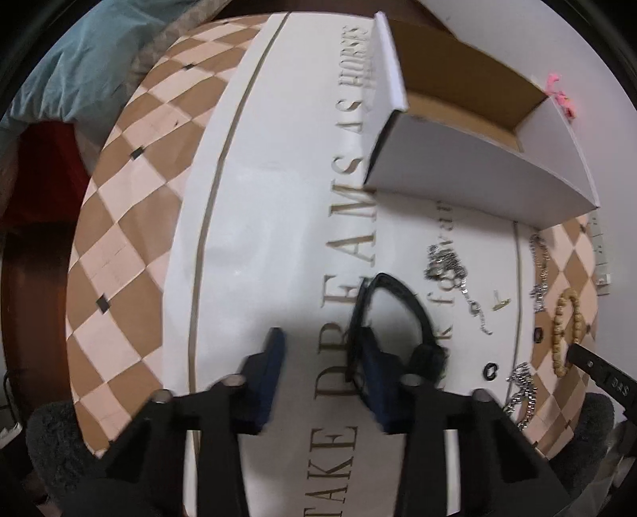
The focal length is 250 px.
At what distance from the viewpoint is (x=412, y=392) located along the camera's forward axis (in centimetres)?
7.2

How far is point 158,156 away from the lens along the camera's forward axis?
141 millimetres

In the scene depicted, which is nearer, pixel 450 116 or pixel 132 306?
pixel 132 306

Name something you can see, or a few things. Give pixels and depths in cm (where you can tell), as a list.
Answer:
- blue blanket [79, 71]
- open white box [478, 179]: 11.0 cm
- black watch [398, 315]: 13.5 cm

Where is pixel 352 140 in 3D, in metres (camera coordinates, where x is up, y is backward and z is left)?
(0.090, -0.151, -0.022)

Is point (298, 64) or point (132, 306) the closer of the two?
point (132, 306)

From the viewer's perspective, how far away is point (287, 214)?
14.0 centimetres

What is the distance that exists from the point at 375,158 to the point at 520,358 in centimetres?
18.3

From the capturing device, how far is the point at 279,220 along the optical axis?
0.139 meters

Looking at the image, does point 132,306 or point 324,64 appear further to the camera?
point 324,64

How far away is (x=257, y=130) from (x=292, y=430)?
19.7 cm

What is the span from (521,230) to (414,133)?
0.144 m

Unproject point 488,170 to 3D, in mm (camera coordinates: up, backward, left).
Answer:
(53, -99, -89)

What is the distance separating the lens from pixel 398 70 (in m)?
0.079

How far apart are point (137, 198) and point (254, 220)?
3.79 inches

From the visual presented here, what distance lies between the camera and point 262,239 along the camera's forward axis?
137mm

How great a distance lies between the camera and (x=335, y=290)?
13.5 centimetres

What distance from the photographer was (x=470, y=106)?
0.532ft
